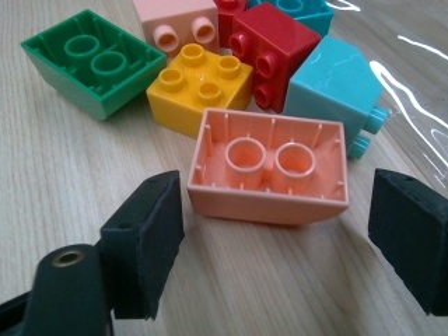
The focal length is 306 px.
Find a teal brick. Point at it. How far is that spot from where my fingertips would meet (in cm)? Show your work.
Where the fingertips would meet: at (274, 185), depth ≈ 11.2 cm
Teal brick: at (335, 87), depth ≈ 10.3 cm
Forward = object depth - fingertip depth = 10.3 - 11.2 = -0.9 cm
Right of the fingertips ≈ 2.0 cm
Down from the fingertips ≈ -3.4 cm
Distance = √(forward² + right² + down²) = √((-0.9)² + 2.0² + (-3.4)²) = 4.0 cm
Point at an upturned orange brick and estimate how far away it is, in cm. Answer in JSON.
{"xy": [269, 168], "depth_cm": 9.7}
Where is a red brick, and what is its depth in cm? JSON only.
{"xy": [272, 42], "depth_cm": 11.3}
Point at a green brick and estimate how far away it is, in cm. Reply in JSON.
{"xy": [94, 59], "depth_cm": 11.6}
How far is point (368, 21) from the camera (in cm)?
17.7
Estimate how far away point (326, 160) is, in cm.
10.3
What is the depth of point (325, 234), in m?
0.108
